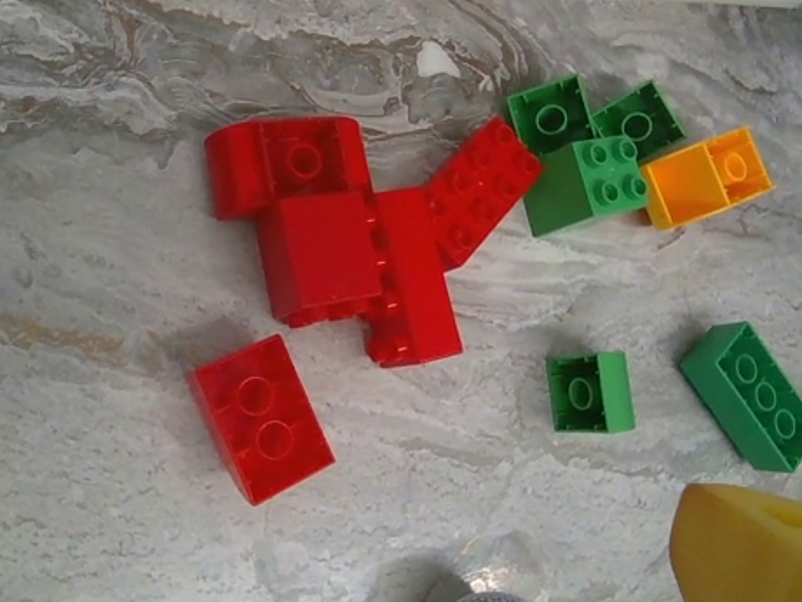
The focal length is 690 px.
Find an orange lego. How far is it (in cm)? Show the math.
Pixel: (710, 177)
Edges: (690, 147), (716, 212)
Span in pixels = sqrt((716 - 690)**2 + (212 - 147)**2) = 70 px
Real span ~ 3.1 cm
Depth = focal length * real span / span in pixels = 690 * 3.1 / 70 = 30.6 cm
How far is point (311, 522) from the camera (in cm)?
24.8
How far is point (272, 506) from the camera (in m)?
0.244
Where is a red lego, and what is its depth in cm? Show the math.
Pixel: (257, 409)
Edges: (233, 354), (290, 485)
Span in pixels = sqrt((290 - 233)**2 + (485 - 354)**2) = 143 px
Real span ~ 4.7 cm
Depth = focal length * real span / span in pixels = 690 * 4.7 / 143 = 22.7 cm
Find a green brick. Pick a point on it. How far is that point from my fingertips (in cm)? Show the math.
Where the fingertips would meet: at (326, 527), depth ~ 9.3 cm
Green brick: at (729, 369), depth ~ 30.8 cm
Ahead = object depth - fingertip depth = 30.8 - 9.3 = 21.5 cm
Right of the fingertips ~ 18.6 cm
Down from the fingertips ~ 1.0 cm
Distance = sqrt(ahead**2 + right**2 + down**2) = sqrt(21.5**2 + 18.6**2 + 1.0**2) = 28.4 cm
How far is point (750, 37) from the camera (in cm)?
39.1
